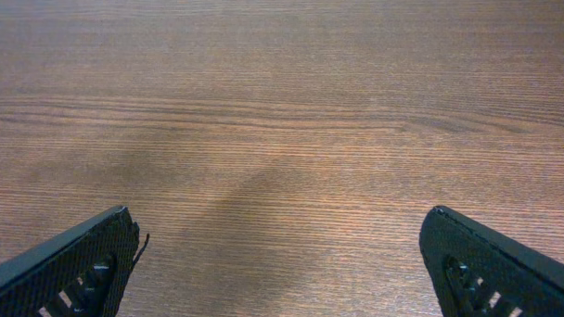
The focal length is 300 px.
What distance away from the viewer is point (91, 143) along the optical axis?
0.869 ft

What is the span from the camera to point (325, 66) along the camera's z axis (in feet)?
1.005

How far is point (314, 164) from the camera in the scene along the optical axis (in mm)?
245

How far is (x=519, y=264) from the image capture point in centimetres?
6.2

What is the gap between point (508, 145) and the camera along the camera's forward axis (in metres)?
0.247

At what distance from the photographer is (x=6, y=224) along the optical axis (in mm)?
227

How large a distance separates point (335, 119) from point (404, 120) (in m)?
0.061

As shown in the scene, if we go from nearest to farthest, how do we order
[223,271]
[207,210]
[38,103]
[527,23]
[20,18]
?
[223,271]
[207,210]
[38,103]
[527,23]
[20,18]

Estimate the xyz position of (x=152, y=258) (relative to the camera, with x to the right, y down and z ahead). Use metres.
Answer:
(-0.091, 0.070, 0.210)

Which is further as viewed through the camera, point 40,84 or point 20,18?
point 20,18

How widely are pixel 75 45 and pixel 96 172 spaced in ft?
0.620

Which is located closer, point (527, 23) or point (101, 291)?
point (101, 291)

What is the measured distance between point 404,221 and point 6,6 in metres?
0.546

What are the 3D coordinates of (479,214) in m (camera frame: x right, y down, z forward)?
(0.142, 0.040, 0.218)

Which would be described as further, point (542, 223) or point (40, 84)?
point (40, 84)

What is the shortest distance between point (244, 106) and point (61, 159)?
0.543 feet

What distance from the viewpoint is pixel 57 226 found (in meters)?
0.224

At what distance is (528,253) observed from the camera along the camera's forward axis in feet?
0.219

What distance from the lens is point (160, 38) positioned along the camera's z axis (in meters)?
0.341

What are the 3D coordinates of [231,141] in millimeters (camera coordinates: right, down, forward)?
(-44, -15, 260)

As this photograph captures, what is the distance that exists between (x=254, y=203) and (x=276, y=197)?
1.7 centimetres

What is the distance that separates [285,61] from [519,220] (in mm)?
240

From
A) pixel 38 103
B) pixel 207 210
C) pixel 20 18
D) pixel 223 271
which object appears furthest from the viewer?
pixel 20 18
